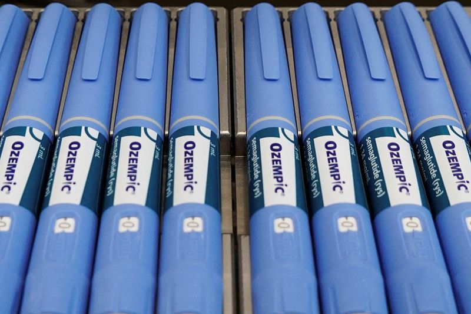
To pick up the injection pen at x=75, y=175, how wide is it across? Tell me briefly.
About 16 mm, judging by the image.
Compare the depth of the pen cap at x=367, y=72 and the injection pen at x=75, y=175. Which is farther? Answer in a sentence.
The pen cap sits farther back.
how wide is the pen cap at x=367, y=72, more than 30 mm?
no
